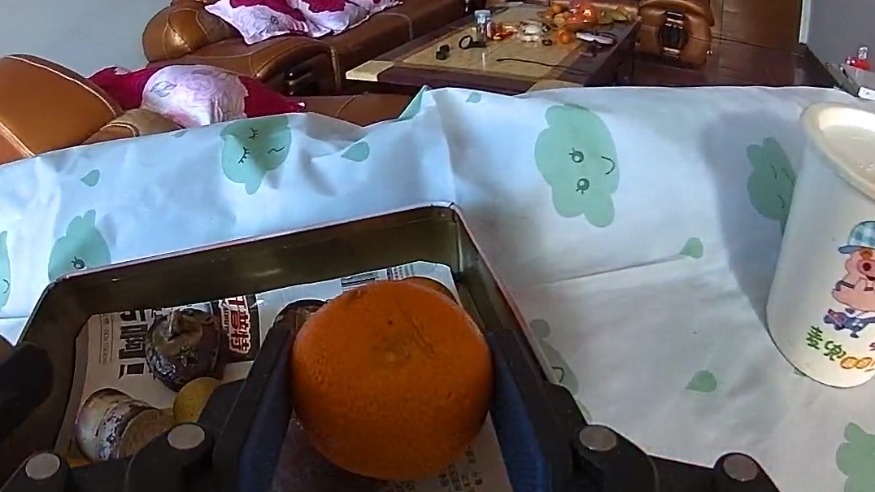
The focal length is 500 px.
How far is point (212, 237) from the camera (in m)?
0.25
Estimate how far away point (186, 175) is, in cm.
26.0
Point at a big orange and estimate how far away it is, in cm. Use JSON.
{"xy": [392, 372], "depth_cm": 9.2}
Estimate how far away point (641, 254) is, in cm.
22.7
